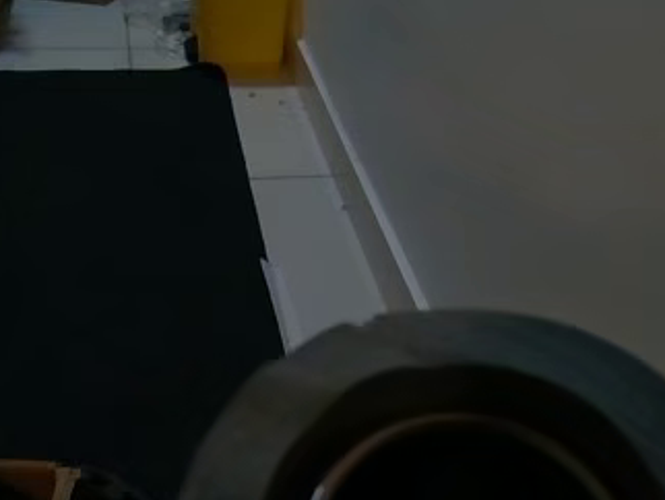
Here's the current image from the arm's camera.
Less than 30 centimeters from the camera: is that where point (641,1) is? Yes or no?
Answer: No.
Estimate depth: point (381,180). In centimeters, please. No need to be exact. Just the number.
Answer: 129
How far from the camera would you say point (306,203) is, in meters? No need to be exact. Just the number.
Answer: 1.44
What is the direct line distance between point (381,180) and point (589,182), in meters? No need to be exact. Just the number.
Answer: 0.59
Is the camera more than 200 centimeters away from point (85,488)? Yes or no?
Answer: No.
